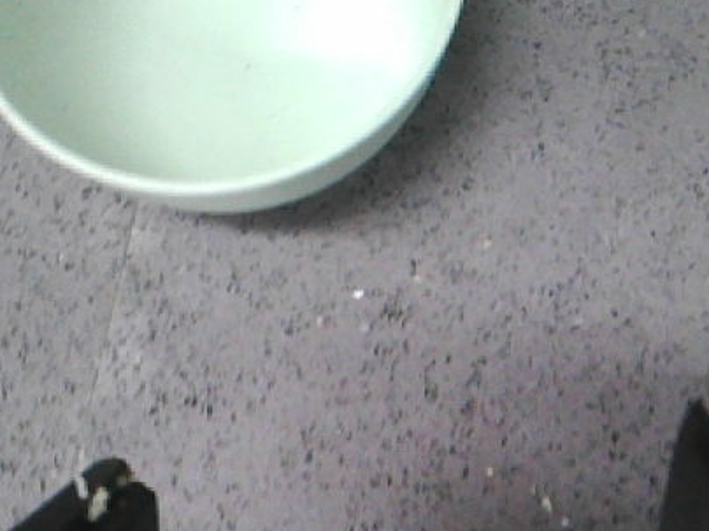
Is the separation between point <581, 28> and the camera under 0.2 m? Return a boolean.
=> False
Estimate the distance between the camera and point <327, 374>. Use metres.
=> Approximately 0.250 m.
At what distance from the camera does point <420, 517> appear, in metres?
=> Approximately 0.235 m.
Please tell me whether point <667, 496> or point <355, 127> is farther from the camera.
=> Point <355, 127>.
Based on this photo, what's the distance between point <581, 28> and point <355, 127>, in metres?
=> Approximately 0.082 m.
